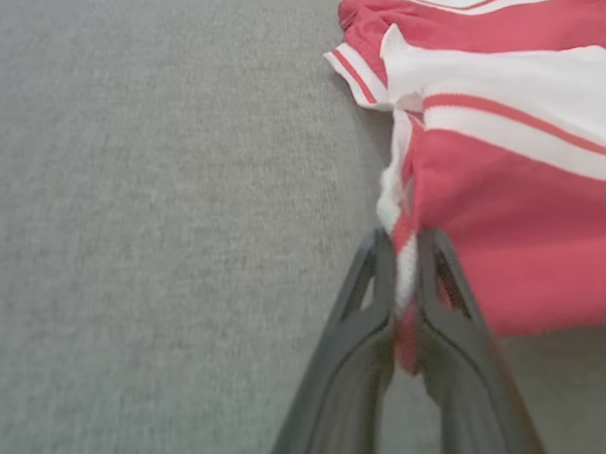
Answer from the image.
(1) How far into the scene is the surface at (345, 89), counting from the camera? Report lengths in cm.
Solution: 21.2 centimetres
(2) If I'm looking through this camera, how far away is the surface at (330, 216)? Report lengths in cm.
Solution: 16.3 centimetres
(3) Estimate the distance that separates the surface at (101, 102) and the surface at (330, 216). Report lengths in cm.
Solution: 10.2 centimetres
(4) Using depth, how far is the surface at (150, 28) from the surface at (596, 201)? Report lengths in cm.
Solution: 21.2 centimetres
